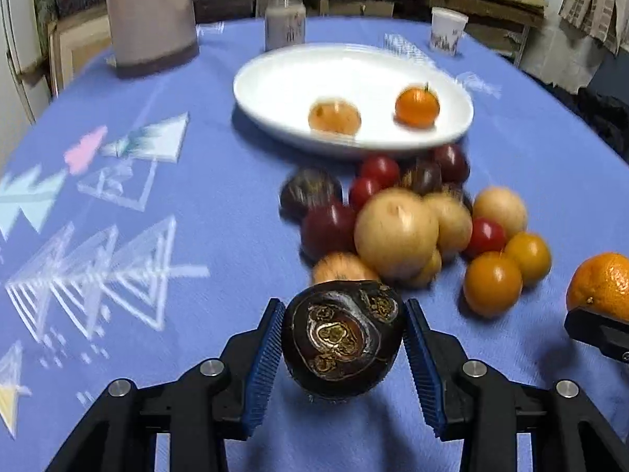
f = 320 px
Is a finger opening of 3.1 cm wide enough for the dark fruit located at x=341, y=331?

No

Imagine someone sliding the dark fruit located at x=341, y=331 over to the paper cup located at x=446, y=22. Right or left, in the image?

Right

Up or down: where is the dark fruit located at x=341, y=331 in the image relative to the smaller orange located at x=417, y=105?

Down

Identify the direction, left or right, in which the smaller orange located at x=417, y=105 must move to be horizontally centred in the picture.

Left

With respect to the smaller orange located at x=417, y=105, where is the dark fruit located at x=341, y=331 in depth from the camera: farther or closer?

Closer

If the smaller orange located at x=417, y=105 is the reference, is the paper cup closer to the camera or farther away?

Farther

